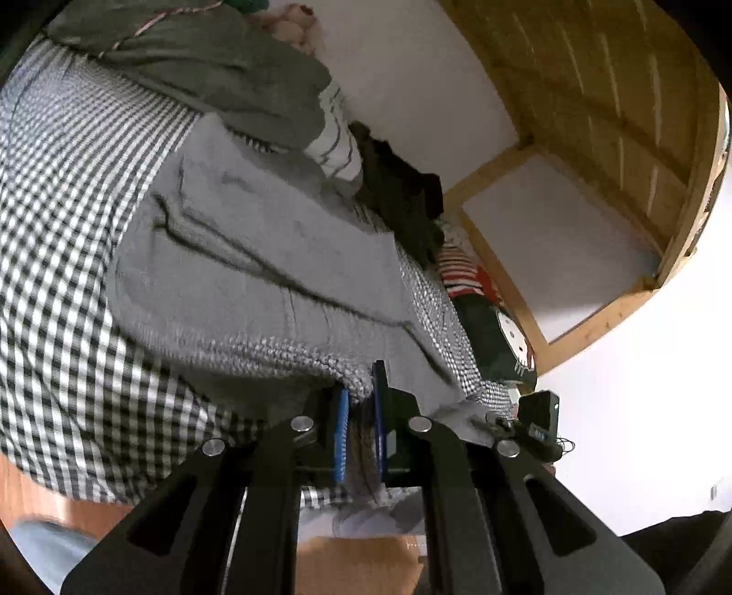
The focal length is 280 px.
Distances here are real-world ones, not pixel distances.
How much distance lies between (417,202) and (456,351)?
0.530 m

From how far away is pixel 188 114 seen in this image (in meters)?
0.322

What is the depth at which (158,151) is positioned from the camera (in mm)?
236

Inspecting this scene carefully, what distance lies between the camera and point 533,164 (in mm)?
1313

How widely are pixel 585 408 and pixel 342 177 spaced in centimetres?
128.6

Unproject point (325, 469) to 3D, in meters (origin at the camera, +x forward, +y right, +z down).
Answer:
(0.063, -0.010, 0.042)

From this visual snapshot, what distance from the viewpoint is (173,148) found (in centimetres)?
26.0

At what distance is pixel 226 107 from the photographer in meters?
0.371

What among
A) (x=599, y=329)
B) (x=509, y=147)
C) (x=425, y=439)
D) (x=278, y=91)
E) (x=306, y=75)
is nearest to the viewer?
(x=425, y=439)

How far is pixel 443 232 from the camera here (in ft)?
3.562

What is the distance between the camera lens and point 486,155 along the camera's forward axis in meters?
1.448

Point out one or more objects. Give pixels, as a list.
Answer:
- grey knitted sweater (256, 274)
- dark green garment (206, 77)
- black-and-white checked bedspread (60, 320)

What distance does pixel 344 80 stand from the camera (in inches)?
37.29

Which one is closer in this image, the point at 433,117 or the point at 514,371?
the point at 514,371

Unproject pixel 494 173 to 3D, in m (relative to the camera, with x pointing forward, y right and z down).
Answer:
(1.463, 0.800, -0.808)

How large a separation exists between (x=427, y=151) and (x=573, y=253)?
3.059 feet

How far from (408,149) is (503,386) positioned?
122.6 centimetres

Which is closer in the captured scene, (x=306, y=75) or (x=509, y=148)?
(x=306, y=75)
